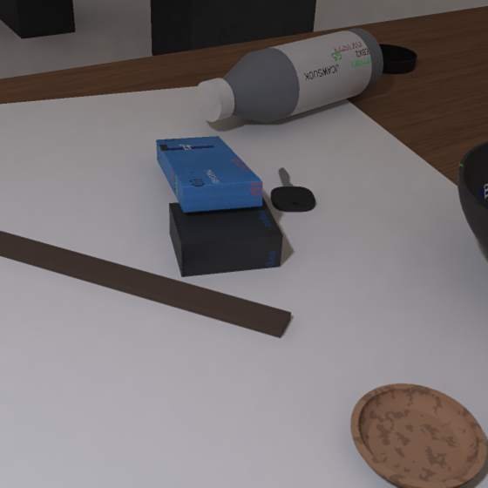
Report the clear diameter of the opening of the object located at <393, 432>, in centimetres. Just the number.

4.8

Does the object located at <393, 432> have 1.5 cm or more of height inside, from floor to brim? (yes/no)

No.

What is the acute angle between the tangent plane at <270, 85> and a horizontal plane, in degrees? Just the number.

67

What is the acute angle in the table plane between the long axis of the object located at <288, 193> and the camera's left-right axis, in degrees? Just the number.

83

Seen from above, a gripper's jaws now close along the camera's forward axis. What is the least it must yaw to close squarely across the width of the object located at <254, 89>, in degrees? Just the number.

41

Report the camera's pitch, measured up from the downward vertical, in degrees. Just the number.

57

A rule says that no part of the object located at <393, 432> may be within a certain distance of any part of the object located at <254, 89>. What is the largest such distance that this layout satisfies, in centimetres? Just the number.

26.7

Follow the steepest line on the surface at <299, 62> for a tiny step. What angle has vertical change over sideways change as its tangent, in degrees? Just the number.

40

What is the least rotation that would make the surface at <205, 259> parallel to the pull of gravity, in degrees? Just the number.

0

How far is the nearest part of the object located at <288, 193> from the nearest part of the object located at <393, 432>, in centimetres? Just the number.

16.1

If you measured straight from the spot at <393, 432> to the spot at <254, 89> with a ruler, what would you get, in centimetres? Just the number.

30.1

